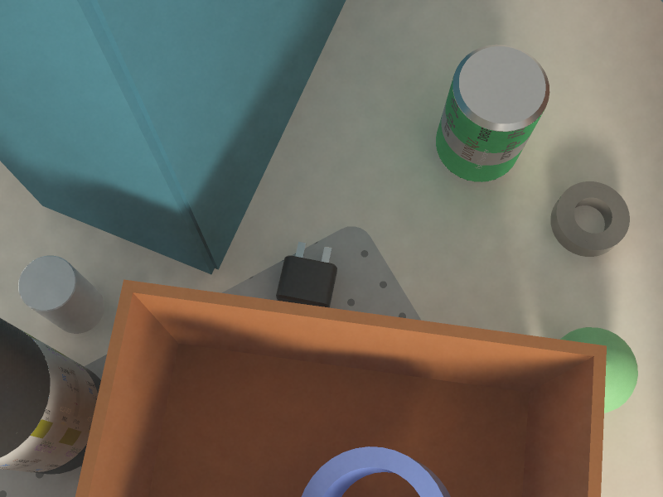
**How far does the camera sit from the spot at (214, 346) in inches?**
25.9 inches

**Less than 60 inches from the camera: is that where the can seen at (491, 112) is? Return a boolean.**
True

**Distance of the spot at (654, 242) from the lens in inches?**
27.7 inches

**Quick sanity check: the cylinder seen at (60, 294) more than 60 inches out from the camera? Return a boolean.**
False

**is the charger seen at (307, 279) further away than 20 inches from cam
Return a boolean.**
True

**Determine the distance from the charger seen at (307, 279) to the spot at (24, 393). Use inches.**
10.2 inches

**checking depth order, the spot at (24, 393) or the spot at (39, 297) nearer the camera?**
The spot at (24, 393)

**What's the z-distance of the spot at (608, 232) from the camera in inches?**
27.0 inches

